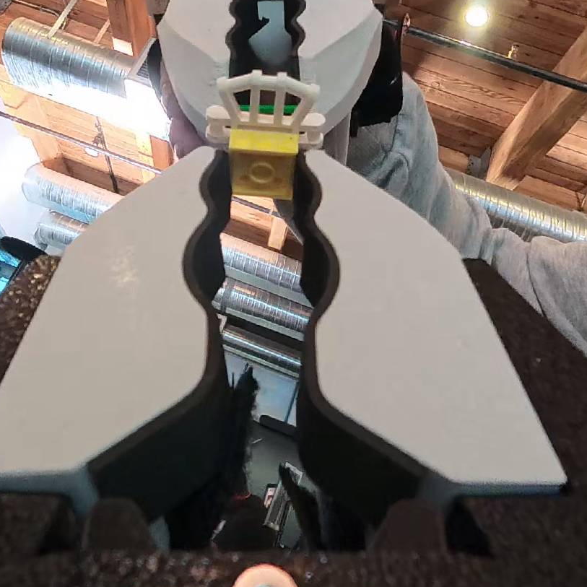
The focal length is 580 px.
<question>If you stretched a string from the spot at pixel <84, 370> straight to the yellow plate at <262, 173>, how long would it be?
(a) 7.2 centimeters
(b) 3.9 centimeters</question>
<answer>a</answer>
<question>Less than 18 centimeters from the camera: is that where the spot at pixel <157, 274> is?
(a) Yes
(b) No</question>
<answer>a</answer>
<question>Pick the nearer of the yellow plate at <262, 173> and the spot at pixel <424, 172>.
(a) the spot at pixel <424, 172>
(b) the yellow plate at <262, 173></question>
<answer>b</answer>
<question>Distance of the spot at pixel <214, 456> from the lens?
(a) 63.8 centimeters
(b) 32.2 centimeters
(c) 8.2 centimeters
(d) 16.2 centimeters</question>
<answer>c</answer>
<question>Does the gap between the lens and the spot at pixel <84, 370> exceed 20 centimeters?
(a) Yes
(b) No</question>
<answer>b</answer>
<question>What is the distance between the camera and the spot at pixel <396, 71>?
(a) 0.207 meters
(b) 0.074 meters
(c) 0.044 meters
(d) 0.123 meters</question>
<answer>a</answer>
